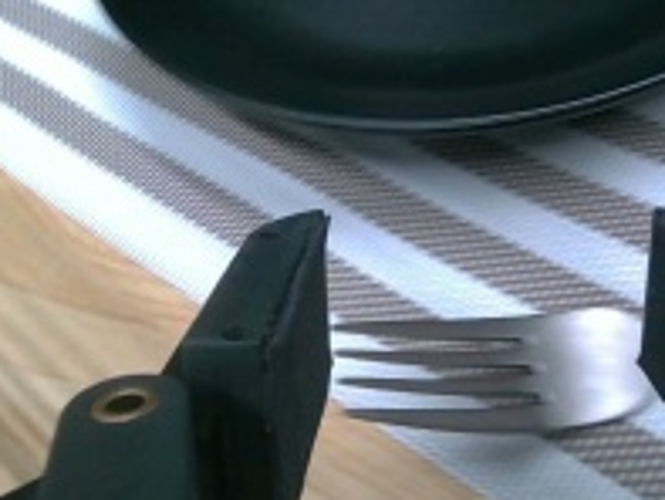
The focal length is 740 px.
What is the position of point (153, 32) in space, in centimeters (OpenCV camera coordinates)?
(-4.2, -5.2, 18.0)

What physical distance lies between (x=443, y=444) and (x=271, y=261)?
66 millimetres

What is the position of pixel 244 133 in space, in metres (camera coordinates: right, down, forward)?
(-0.022, -0.030, 0.191)

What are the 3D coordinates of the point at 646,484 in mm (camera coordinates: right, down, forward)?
(55, 41, 125)

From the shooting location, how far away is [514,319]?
0.477 ft

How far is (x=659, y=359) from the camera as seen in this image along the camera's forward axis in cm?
9.3

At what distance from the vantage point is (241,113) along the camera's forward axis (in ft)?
0.637

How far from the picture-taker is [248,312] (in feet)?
0.254

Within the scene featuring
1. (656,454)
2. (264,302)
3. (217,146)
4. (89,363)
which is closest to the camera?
(264,302)

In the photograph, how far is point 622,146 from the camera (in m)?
0.160

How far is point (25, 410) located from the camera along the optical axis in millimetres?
165

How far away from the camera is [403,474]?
13.7cm

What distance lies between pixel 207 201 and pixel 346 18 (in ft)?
0.196

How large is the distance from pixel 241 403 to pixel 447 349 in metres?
0.081

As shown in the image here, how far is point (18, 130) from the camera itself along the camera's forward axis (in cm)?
21.2

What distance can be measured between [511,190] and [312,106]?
48 mm

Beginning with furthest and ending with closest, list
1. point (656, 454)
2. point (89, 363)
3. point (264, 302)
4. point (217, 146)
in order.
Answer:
point (217, 146)
point (89, 363)
point (656, 454)
point (264, 302)

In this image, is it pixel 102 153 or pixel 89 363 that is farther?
pixel 102 153

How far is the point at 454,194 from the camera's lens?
0.165 metres

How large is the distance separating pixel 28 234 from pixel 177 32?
6.2 centimetres

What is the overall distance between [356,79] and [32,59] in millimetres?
110

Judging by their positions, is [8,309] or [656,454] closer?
[656,454]

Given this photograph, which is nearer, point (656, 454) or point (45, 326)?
point (656, 454)
